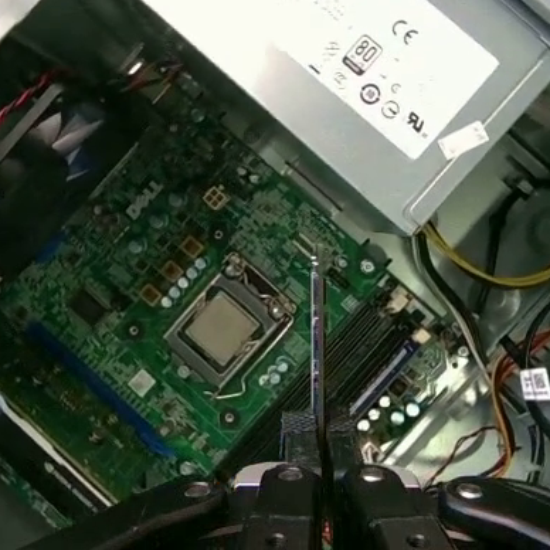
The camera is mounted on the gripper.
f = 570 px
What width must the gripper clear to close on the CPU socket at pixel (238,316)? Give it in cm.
6.5 cm.
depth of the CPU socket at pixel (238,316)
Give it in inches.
12.6 in.
